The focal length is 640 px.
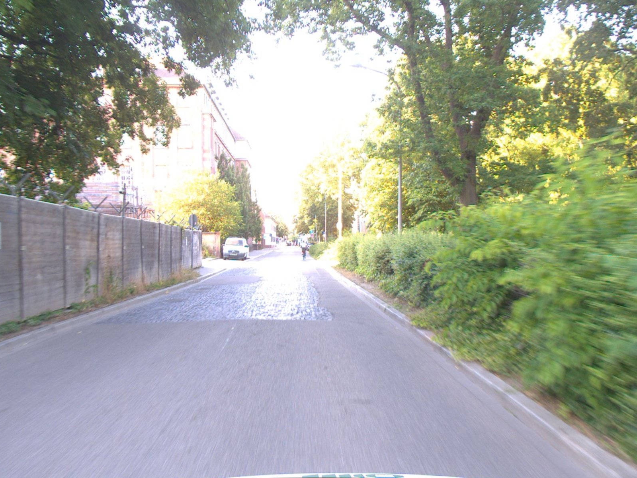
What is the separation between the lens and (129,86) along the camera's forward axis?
17166 millimetres

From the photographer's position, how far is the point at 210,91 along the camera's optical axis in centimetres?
1828

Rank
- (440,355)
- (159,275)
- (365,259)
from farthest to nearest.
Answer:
(365,259), (159,275), (440,355)

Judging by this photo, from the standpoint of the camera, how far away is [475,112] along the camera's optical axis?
911 inches

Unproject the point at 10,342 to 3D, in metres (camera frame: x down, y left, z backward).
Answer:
(1.58, 4.94, -10.31)

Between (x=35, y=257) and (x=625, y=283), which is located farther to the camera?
(x=35, y=257)

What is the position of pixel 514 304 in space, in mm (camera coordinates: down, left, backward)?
(809, -2535, -8335)

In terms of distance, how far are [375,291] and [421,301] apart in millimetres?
7011

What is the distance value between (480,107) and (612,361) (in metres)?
18.9

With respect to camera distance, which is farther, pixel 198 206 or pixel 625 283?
pixel 198 206

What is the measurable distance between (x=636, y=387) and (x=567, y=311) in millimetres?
918

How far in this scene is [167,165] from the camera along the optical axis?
70105 mm

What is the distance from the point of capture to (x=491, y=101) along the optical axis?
24698 mm

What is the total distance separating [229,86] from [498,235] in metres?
6.78

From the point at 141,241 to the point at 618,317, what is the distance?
17.9 metres

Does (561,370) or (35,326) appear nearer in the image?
(561,370)

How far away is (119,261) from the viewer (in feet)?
58.5

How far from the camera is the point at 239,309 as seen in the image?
15.9 metres

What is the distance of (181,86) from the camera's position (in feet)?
50.8

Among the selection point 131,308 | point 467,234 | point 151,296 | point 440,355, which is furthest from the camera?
point 151,296

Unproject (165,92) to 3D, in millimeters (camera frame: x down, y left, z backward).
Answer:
(-4186, 4585, -19215)

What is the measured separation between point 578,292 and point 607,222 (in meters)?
0.59

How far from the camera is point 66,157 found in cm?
1542
